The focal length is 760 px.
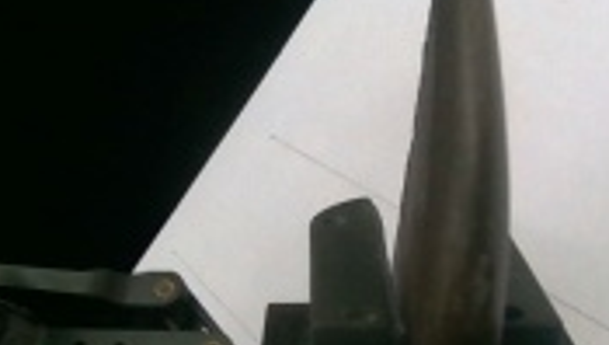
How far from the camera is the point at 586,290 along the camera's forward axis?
0.26m

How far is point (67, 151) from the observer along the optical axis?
110.8 centimetres

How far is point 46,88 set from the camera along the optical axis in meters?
1.07

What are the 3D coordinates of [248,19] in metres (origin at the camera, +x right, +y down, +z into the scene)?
(-0.086, -0.238, 1.208)

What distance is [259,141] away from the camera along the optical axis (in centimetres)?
47.5

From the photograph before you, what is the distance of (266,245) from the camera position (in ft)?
1.36

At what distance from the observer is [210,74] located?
3.925 ft

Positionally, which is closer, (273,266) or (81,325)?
(81,325)

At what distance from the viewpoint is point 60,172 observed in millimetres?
1109

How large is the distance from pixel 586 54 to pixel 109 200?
94.5cm

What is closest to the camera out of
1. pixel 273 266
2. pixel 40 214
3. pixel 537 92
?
pixel 537 92

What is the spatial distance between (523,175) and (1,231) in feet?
3.08

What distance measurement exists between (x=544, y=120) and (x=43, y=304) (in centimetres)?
21.1

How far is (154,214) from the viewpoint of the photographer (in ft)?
3.95

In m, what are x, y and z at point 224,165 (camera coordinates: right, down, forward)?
(-0.051, -0.004, 0.492)

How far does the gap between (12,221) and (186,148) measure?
279 millimetres

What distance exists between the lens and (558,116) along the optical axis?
30.9 centimetres

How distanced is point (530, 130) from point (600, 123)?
31mm

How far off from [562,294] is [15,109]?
0.94 m

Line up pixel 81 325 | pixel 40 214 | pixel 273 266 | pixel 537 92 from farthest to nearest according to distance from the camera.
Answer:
pixel 40 214 > pixel 273 266 > pixel 537 92 > pixel 81 325

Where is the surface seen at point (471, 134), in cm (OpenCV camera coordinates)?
(1.6, -0.4, 7.1)
